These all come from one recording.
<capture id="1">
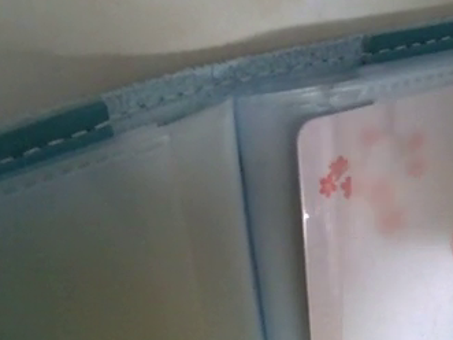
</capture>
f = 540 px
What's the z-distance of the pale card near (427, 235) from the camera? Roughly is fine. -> 0.09 m.
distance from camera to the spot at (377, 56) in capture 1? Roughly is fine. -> 0.09 m.
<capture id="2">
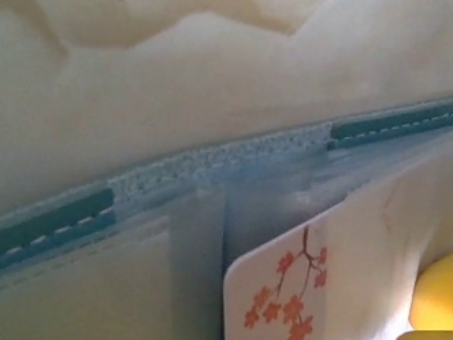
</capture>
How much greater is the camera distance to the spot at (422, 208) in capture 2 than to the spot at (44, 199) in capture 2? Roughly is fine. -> 0.04 m.
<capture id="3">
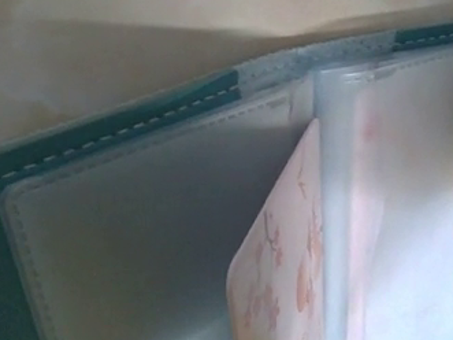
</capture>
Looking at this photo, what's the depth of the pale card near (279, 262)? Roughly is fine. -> 0.09 m.
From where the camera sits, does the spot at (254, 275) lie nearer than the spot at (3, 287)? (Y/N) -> Y.
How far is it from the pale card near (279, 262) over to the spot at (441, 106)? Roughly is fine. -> 0.06 m.
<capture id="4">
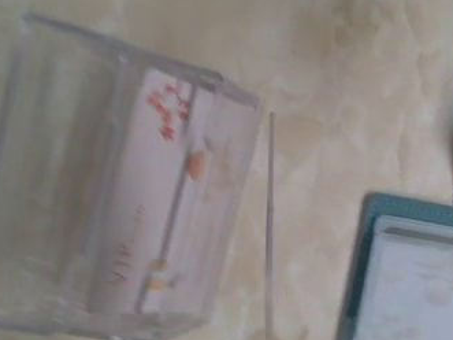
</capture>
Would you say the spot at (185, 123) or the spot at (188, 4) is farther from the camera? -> The spot at (188, 4).
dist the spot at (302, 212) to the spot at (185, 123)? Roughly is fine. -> 0.07 m.
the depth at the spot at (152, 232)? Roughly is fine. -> 0.20 m.
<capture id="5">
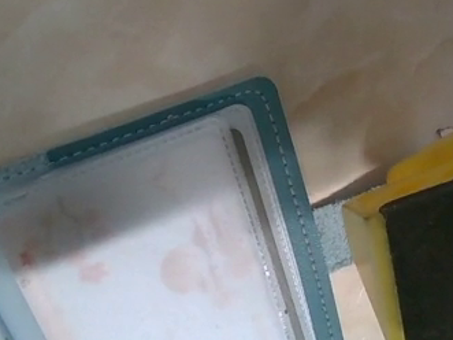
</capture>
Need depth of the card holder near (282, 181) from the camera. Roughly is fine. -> 0.14 m.
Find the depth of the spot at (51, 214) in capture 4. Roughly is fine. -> 0.24 m.
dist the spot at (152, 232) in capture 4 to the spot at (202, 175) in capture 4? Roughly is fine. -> 0.03 m.
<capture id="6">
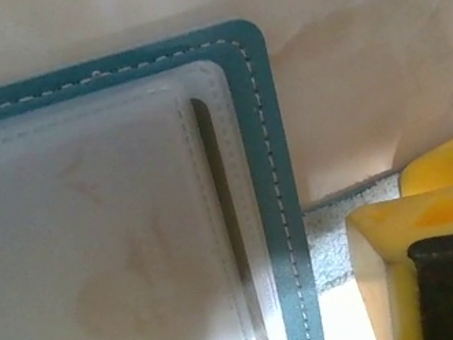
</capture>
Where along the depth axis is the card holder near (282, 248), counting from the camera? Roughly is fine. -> 0.11 m.
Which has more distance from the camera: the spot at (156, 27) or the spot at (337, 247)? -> The spot at (337, 247).
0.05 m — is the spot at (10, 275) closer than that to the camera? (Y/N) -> N.
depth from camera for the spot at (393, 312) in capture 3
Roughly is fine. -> 0.14 m.
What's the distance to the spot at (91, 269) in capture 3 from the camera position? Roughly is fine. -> 0.11 m.
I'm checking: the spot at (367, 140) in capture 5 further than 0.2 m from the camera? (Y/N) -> N.
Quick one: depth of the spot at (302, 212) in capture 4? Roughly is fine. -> 0.24 m.
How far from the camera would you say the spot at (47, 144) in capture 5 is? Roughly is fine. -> 0.13 m.
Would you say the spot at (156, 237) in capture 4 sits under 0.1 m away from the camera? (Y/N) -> N.
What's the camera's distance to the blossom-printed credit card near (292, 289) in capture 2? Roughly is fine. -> 0.08 m.
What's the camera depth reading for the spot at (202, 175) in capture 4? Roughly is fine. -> 0.21 m.
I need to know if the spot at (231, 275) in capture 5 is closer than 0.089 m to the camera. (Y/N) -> N.
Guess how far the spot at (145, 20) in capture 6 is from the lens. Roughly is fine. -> 0.09 m.
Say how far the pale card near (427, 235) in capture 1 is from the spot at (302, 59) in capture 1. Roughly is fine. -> 0.04 m.
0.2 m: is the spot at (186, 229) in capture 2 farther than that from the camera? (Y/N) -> N.
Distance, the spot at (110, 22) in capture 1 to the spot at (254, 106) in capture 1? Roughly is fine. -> 0.02 m.
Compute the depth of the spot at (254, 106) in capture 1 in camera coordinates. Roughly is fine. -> 0.08 m.
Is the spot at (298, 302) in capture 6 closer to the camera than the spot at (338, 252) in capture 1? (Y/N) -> N.
